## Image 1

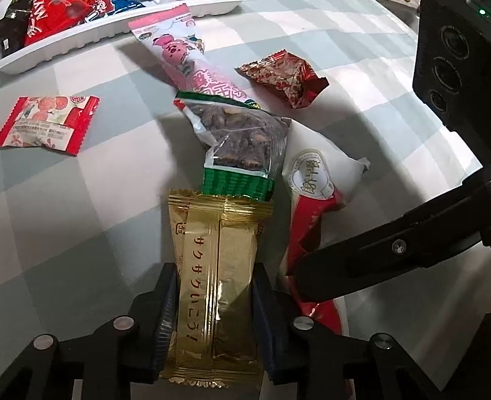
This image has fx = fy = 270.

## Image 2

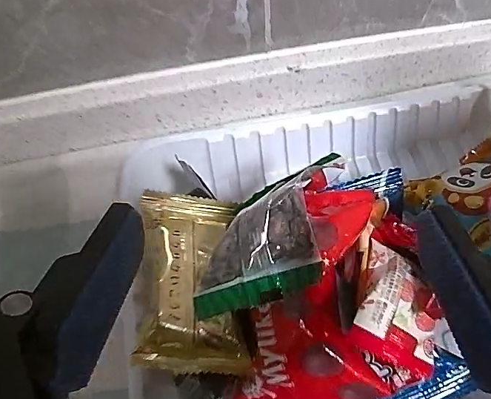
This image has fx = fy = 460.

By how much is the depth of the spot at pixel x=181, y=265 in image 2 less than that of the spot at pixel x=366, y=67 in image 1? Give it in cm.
4.6 cm
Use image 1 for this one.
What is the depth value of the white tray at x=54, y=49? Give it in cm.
around 15.5 cm
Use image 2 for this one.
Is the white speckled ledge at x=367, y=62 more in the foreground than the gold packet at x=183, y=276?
no
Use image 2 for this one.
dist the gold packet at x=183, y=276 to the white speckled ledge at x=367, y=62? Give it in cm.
around 16.5 cm
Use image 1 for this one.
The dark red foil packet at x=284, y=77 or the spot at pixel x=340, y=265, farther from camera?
the dark red foil packet at x=284, y=77
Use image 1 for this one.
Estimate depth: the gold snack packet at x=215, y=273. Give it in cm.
around 10.2 cm
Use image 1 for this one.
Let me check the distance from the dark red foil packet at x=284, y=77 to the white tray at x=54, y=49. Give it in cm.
around 18.1 cm
